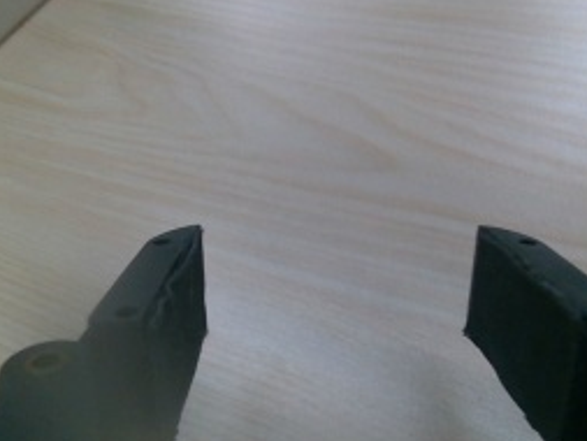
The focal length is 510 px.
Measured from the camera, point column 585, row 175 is 16 cm away.
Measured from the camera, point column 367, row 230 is 16 cm away.
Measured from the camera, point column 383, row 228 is 16 cm away.
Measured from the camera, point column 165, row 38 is 22 cm away.
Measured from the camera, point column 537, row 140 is 17 cm away.
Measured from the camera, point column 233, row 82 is 20 cm away.
